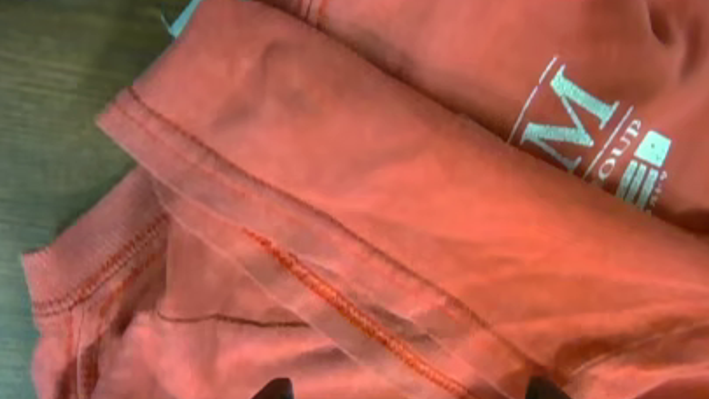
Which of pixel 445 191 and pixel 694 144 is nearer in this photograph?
pixel 445 191

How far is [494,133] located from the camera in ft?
0.609

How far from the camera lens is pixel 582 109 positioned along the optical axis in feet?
0.615

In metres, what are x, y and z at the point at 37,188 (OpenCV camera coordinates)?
(-0.093, -0.003, 0.178)

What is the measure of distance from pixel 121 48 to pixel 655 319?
194mm

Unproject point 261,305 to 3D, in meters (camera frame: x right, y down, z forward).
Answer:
(-0.028, 0.032, 0.178)

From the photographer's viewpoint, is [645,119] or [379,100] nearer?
[379,100]

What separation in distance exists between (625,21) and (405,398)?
0.480ft

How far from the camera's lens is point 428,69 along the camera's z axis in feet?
0.592

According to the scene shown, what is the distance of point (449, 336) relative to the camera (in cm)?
17.9

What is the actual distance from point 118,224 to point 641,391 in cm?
18.3

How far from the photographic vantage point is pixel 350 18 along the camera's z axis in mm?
173

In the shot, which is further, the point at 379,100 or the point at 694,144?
the point at 694,144

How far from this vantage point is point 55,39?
17.2 cm

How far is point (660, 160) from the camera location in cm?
19.2

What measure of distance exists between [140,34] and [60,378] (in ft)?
0.348

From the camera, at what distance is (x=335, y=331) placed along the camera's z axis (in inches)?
6.86

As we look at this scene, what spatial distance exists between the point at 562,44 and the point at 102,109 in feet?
0.479

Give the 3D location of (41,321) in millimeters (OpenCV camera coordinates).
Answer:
(-92, 36, 177)

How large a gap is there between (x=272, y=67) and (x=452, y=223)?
0.231 ft

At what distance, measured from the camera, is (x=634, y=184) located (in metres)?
0.192
